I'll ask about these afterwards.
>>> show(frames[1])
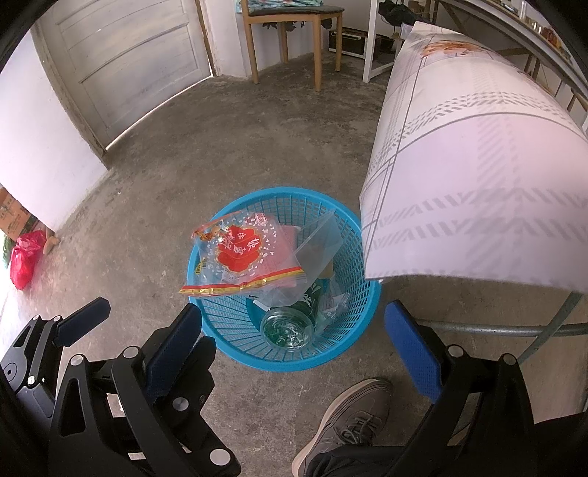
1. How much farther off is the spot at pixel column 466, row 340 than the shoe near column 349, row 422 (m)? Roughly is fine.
0.10 m
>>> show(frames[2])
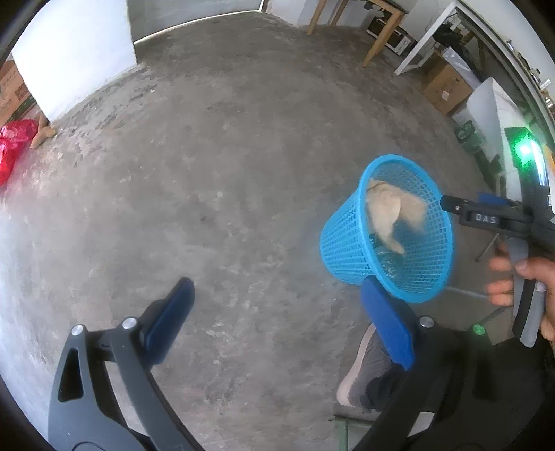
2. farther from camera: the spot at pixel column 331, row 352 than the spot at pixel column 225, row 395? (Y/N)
Y
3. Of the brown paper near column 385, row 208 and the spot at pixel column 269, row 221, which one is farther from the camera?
the spot at pixel column 269, row 221
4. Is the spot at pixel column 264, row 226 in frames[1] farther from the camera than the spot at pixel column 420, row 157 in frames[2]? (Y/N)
N
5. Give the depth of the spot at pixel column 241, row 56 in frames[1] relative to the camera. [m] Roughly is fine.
0.89 m
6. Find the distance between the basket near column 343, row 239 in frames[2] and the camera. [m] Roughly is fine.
0.32 m
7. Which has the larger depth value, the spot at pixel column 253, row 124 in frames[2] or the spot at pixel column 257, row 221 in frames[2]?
the spot at pixel column 253, row 124 in frames[2]
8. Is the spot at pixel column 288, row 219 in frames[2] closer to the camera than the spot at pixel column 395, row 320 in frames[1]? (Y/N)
N
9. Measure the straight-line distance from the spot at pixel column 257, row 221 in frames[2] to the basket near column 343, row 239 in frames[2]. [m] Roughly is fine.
0.20 m
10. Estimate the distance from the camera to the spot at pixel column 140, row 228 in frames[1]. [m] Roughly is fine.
0.58 m
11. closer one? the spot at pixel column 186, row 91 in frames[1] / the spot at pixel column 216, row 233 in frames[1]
the spot at pixel column 216, row 233 in frames[1]
